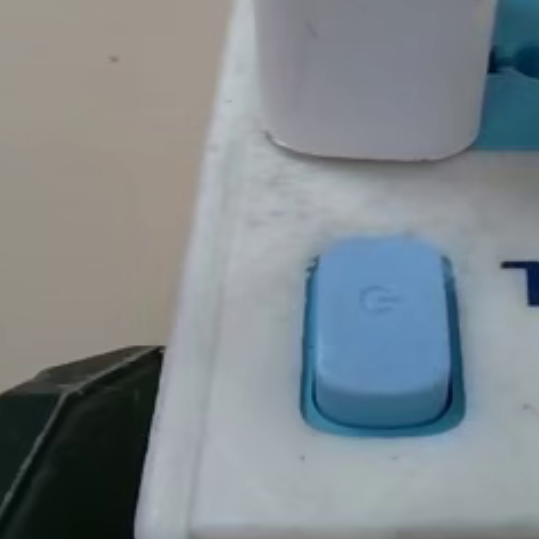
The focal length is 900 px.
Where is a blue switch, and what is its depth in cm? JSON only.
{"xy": [385, 337], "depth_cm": 7.3}
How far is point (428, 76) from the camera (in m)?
0.085
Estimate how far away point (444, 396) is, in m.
0.071
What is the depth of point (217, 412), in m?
0.072
